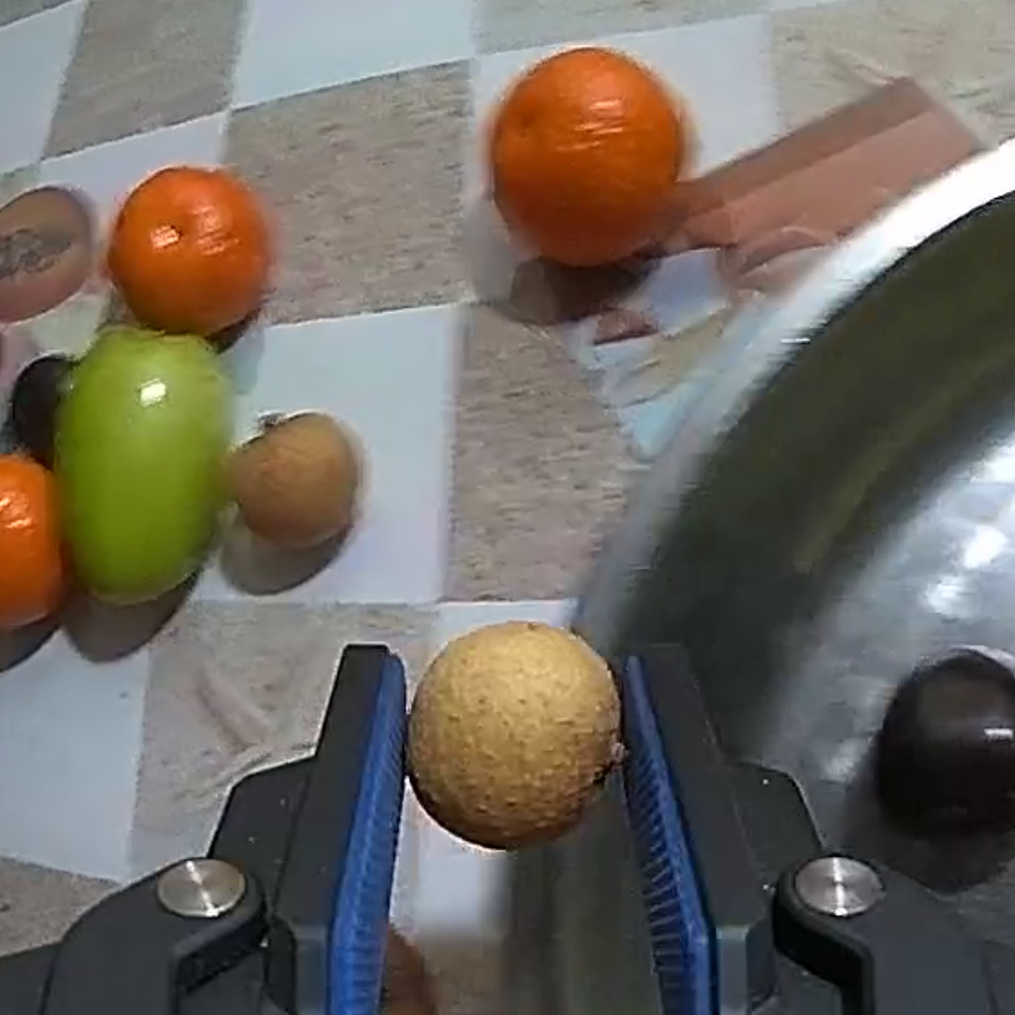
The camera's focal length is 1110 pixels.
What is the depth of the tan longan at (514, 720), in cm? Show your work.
Actual size ~ 2.5 cm
Edges: (514, 620), (514, 849)
Size in pixels = 849 - 620 = 229 px
Depth = focal length * actual size / size in pixels = 1110 * 2.5 / 229 = 12.1 cm
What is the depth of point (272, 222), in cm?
25.5
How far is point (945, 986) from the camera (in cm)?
6.5
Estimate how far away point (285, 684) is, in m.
0.211
